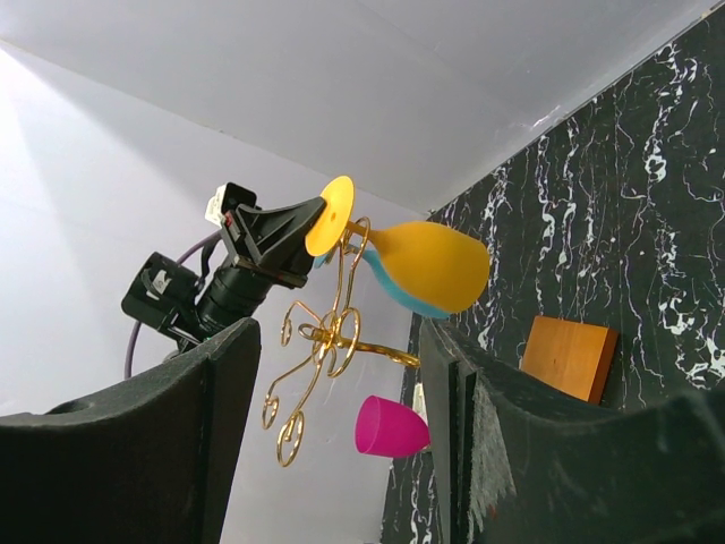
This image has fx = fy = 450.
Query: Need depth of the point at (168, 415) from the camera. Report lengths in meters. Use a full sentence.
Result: The camera is separated from the point at (168, 415) by 0.075m.
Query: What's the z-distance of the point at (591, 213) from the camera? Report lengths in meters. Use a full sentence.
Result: From where the picture was taken, the point at (591, 213) is about 0.601m away.
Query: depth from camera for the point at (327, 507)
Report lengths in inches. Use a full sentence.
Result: The z-distance from the camera to the point at (327, 507) is 32.9in.
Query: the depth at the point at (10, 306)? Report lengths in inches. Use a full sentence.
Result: The point at (10, 306) is at a depth of 28.4in.
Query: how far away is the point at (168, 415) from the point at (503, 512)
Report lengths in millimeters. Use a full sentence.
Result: Measured point to point, the point at (503, 512) and the point at (168, 415) are 58mm apart.
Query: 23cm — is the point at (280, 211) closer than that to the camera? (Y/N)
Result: N
